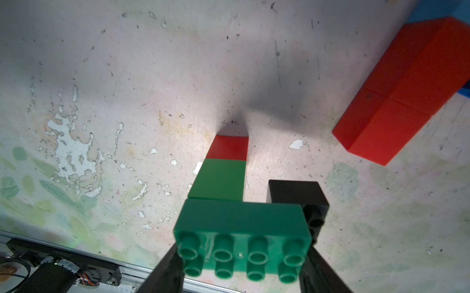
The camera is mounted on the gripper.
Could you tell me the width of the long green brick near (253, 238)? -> 3.3 centimetres
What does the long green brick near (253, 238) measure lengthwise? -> 6.0 centimetres
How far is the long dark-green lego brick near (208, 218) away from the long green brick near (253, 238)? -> 2.2 centimetres
